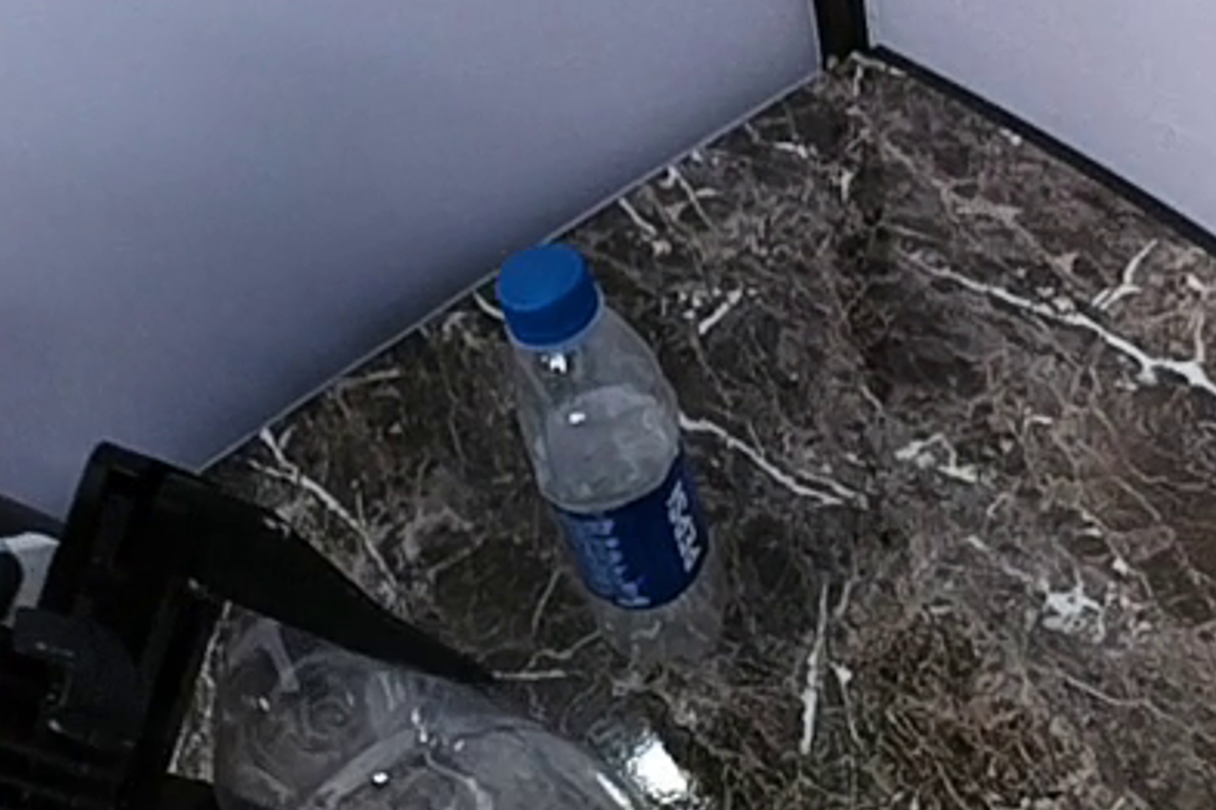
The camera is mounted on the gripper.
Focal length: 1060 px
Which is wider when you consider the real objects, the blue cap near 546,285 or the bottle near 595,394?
The bottle
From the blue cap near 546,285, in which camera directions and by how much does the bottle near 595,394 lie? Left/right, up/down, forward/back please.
Right 0.7 inches, down 1.3 inches, forward 0.9 inches
